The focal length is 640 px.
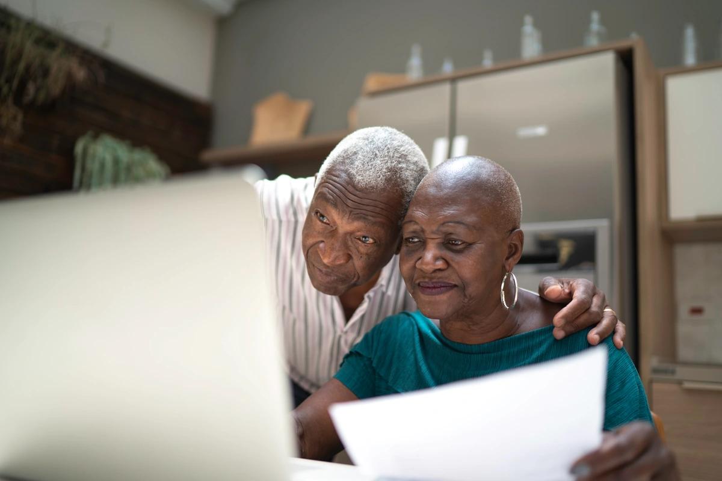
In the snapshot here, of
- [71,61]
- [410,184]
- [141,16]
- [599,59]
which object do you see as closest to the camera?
[410,184]

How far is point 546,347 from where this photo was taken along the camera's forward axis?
1.00m

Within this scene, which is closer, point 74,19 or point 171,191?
point 171,191

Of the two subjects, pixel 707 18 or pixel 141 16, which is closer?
pixel 707 18

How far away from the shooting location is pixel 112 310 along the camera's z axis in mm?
536

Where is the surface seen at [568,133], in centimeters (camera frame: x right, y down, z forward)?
(86, -44, 266)

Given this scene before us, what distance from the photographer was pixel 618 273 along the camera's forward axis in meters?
2.43

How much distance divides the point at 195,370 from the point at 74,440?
17 cm

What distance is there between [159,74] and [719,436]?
147 inches

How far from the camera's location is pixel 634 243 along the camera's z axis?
102 inches

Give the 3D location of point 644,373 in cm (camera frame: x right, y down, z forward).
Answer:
(104, 49, 235)

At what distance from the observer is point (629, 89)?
2693 millimetres

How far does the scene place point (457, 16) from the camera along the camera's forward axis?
3.70 meters

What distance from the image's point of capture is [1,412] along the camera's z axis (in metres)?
0.61

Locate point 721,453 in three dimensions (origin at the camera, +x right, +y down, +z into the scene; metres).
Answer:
(1.21, 0.71, 2.16)

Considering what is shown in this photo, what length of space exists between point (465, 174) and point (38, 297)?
0.65 meters

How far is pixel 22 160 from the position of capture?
342cm

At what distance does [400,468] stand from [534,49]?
112 inches

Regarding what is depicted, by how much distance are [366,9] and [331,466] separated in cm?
378

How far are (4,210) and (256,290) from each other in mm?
309

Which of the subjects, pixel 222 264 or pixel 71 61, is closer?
pixel 222 264

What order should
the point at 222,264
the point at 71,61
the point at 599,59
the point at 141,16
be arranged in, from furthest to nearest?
the point at 141,16, the point at 71,61, the point at 599,59, the point at 222,264

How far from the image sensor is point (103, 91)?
3820 mm
